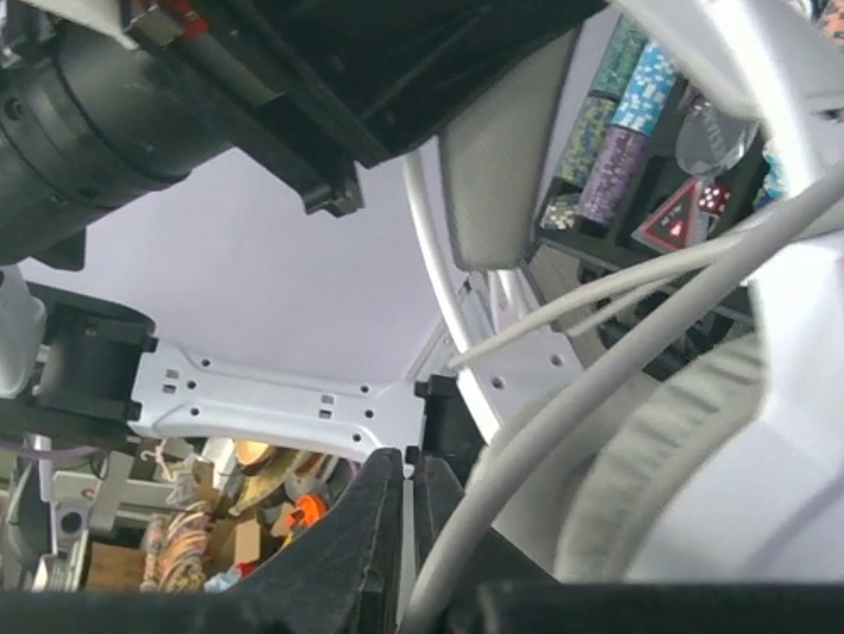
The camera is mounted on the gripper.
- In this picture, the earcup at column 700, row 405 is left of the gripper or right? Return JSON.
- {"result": "right"}
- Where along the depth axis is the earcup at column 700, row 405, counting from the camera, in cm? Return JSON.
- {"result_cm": 13.2}
